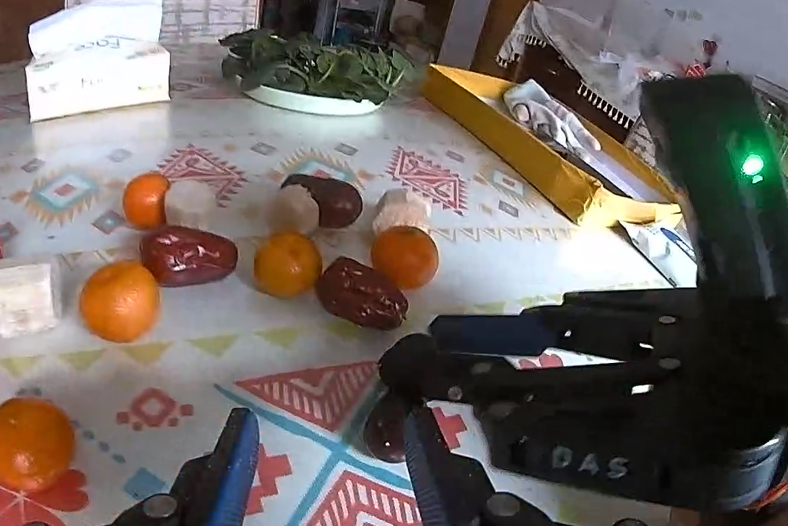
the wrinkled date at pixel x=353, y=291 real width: 2.6 cm.
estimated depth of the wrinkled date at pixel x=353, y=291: 20.5 cm.
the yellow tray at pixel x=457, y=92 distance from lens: 47.1 cm.
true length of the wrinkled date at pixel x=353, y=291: 4.4 cm.
